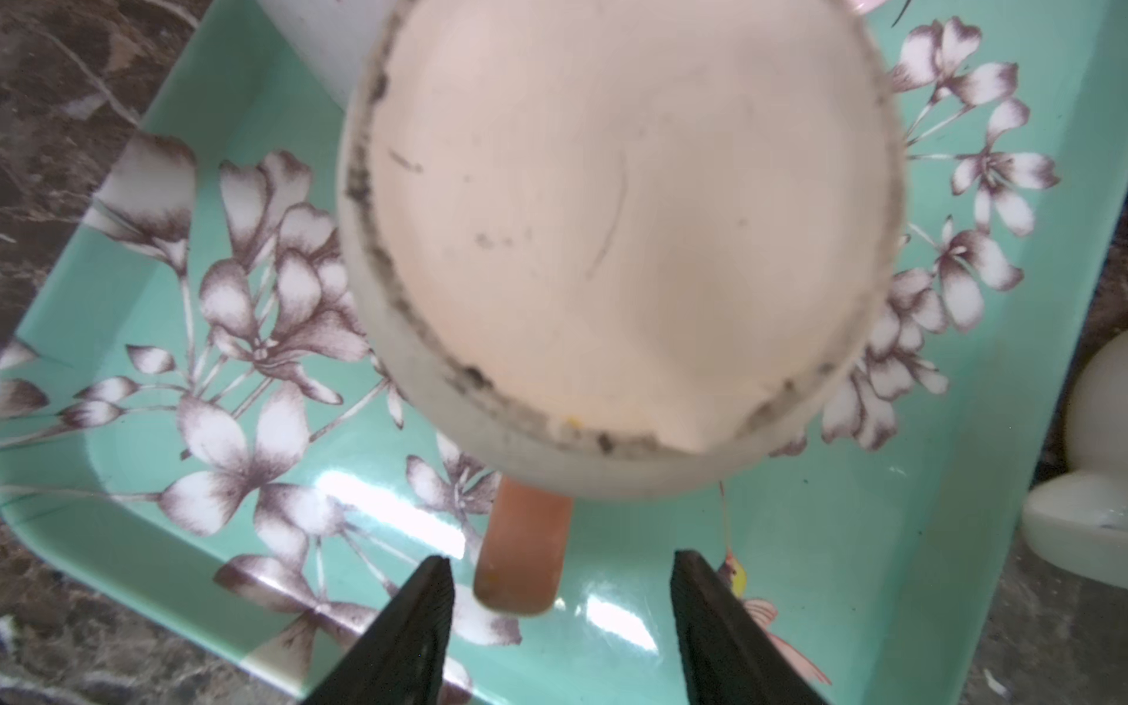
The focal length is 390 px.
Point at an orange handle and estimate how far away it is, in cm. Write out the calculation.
Location: (519, 571)
Endpoints: (484, 539), (563, 560)
Apparent size = sqrt((563 - 484)**2 + (560 - 539)**2) = 82 px
True size ~ 1.7 cm
Depth = focal length * true size / apparent size = 390 * 1.7 / 82 = 8.1 cm
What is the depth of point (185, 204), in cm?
14.0
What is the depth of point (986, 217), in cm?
15.1
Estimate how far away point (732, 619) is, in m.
0.070
